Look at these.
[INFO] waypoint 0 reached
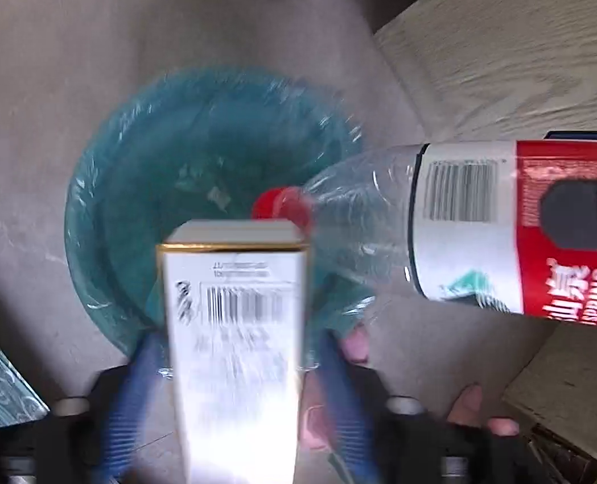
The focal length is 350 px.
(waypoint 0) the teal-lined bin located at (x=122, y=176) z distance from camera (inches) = 10.8
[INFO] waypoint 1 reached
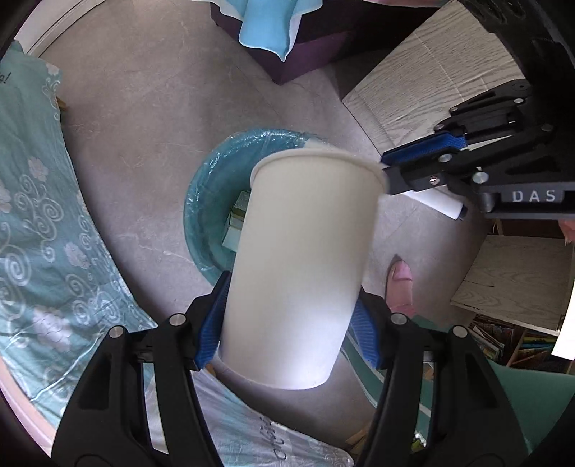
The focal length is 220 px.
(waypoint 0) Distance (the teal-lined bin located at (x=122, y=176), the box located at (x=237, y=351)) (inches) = 9.7
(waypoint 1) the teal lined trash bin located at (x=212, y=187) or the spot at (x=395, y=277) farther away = spot at (x=395, y=277)
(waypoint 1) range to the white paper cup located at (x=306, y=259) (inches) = 2.8
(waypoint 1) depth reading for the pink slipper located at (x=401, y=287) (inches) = 23.2
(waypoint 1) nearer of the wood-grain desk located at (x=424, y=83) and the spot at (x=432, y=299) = wood-grain desk located at (x=424, y=83)
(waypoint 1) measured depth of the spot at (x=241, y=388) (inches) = 20.6
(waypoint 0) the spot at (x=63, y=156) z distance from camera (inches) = 16.1
